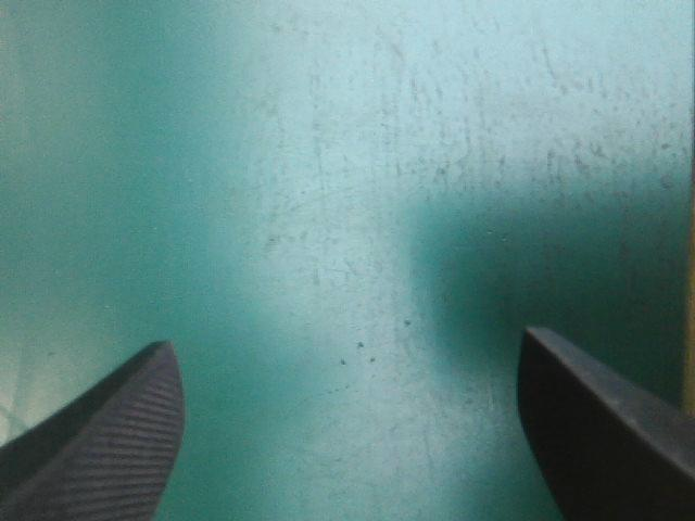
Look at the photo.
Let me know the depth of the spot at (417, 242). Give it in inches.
12.5 inches
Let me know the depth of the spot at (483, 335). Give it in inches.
12.4 inches
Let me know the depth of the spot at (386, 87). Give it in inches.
13.0 inches
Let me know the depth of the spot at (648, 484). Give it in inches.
2.9 inches
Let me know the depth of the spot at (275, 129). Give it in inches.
12.4 inches
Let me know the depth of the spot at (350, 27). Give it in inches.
13.2 inches
